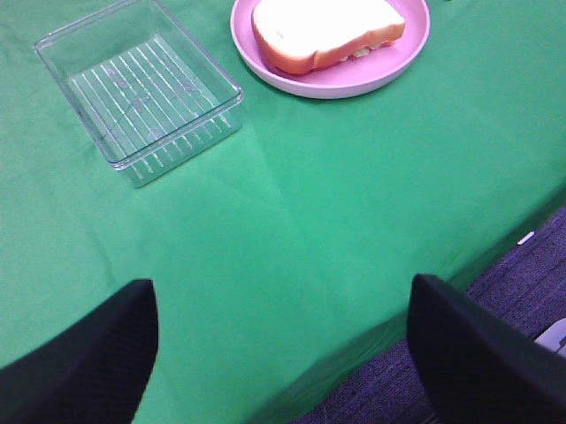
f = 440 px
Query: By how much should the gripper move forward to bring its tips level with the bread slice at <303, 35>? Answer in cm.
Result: 37.7cm.
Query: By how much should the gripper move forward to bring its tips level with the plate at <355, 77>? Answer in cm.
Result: 36.7cm.
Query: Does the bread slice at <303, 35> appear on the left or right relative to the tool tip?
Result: Right, no doubt.
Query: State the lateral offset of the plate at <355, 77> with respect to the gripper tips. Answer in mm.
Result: Roughly 82mm to the right for the plate at <355, 77>.
